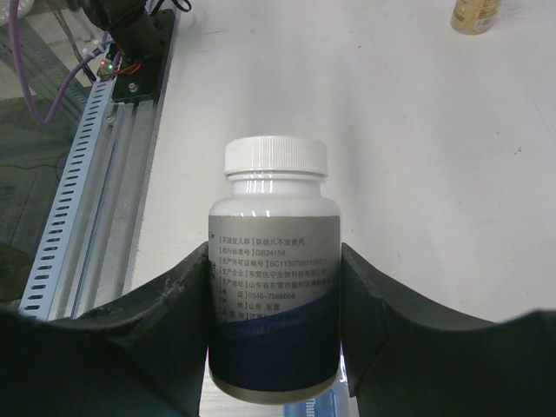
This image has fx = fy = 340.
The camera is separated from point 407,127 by 380 millimetres.
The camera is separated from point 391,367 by 74 millimetres.
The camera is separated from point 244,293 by 107 millimetres.
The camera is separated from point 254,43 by 490 millimetres.
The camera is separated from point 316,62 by 451 millimetres.
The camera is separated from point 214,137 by 418 millimetres.
